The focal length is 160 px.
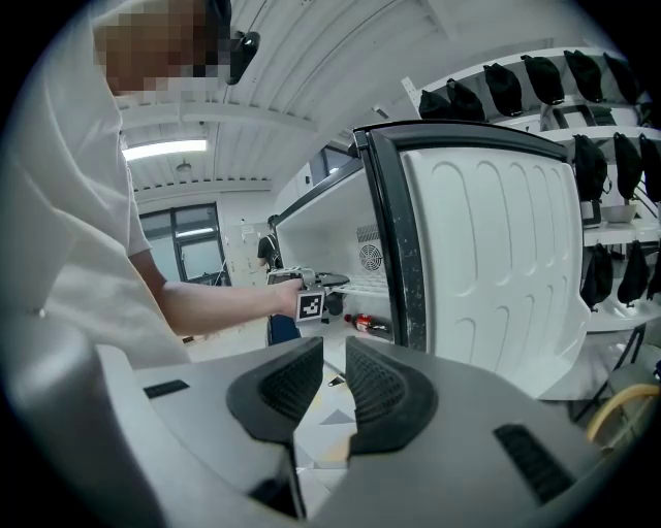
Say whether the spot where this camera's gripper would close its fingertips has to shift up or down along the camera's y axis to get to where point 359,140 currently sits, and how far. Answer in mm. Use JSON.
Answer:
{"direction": "up", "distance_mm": 177}

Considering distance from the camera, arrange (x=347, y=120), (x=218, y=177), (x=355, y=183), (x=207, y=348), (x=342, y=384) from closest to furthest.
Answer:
(x=355, y=183) < (x=342, y=384) < (x=347, y=120) < (x=207, y=348) < (x=218, y=177)

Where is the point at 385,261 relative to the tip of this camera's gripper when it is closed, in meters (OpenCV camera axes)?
(0.060, -0.054, 0.047)

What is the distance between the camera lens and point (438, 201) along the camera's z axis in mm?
123

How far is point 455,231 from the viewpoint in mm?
124

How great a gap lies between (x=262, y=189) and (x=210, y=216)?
121.1cm

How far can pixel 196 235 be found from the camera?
2.427 meters

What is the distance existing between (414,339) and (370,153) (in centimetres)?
19.9

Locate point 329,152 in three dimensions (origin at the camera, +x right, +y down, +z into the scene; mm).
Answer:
(-107, -3546, 4429)

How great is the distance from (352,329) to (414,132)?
0.544m

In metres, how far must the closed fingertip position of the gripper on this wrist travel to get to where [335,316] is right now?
0.207

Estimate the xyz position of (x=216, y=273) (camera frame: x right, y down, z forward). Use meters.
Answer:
(-2.260, 0.225, 2.618)

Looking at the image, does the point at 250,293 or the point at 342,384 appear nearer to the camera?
the point at 250,293

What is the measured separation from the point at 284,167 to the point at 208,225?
6.123 ft

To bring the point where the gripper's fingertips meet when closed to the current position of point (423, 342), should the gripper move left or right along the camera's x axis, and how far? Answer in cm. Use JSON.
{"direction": "right", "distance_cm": 10.5}

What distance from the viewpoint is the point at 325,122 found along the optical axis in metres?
1.579

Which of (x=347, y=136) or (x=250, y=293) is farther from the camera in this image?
(x=347, y=136)

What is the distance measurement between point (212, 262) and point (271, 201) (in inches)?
69.28

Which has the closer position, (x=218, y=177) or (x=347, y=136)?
(x=218, y=177)

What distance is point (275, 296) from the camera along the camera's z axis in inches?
10.27

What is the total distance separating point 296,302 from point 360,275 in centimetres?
30.6

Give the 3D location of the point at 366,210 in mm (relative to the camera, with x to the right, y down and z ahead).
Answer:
(89, -139, 408)

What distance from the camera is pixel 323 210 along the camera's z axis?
1.148ft

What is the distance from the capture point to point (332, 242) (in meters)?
0.582

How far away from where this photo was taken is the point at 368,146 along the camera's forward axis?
13.4 centimetres

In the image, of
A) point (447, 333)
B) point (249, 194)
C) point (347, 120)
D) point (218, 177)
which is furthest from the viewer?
point (249, 194)

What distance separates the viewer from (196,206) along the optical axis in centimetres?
240.2
